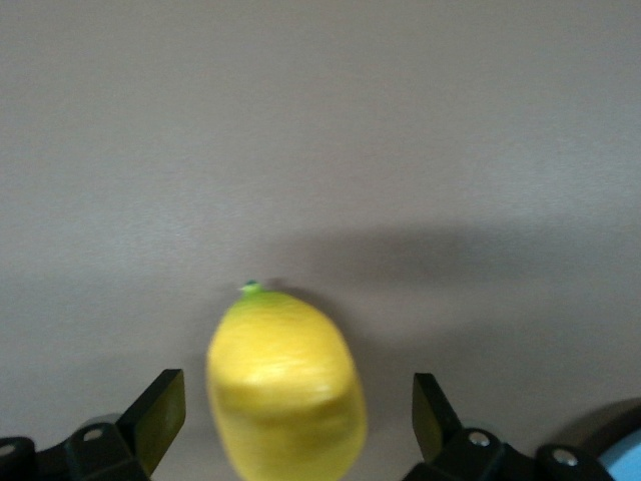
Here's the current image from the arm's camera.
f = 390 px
Please determine whether the point at (307, 436) is closer to the camera than the point at (113, 462).
No.
Please determine whether the point at (583, 62) is closer to the camera than the point at (310, 341).
No.
Please determine whether the point at (219, 397) is closer to the camera than the point at (466, 211).
Yes.
How far is the point at (357, 350) from me, looking through this camera? Reply in plain English.
Maybe 203 millimetres.
I want to know how far the point at (113, 462) is from the point at (357, 350). Reply in plain English.
I get 128 millimetres.
